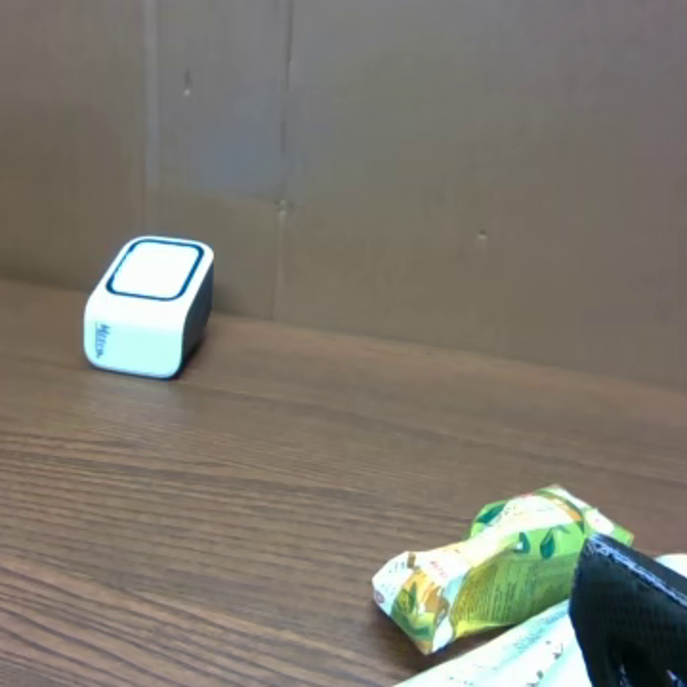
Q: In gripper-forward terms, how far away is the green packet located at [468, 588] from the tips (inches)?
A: about 5.6 inches
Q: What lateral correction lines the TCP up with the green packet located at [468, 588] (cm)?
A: right 9.2 centimetres
